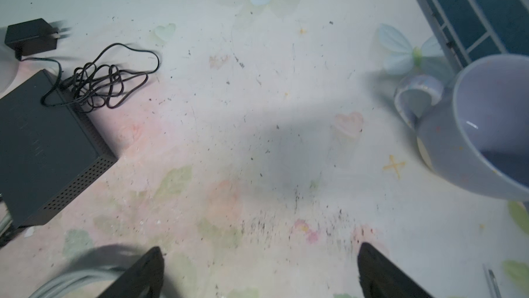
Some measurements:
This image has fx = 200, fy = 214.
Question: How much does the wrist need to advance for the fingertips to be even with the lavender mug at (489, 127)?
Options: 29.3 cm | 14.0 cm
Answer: 14.0 cm

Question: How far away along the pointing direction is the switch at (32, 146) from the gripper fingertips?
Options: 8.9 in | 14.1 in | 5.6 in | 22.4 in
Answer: 5.6 in

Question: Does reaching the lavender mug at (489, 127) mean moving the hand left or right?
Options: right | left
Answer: right

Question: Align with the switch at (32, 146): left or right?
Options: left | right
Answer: left

